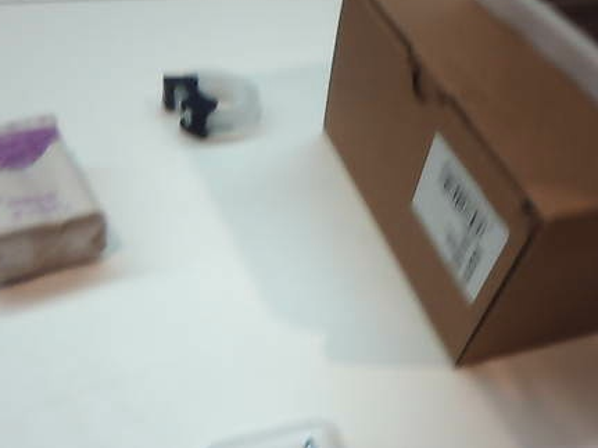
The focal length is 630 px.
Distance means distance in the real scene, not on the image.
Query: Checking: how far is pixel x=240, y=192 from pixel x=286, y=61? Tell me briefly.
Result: Best guess: 13.5 centimeters.
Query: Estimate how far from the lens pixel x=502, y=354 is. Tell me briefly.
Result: Close to 28.4 centimeters.
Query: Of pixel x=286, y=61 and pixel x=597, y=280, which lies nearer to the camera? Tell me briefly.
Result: Pretty sure it's pixel x=597, y=280.
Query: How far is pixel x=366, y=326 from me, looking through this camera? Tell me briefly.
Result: Estimated at 29.0 centimeters.
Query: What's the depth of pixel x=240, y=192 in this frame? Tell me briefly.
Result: 34.2 centimeters.
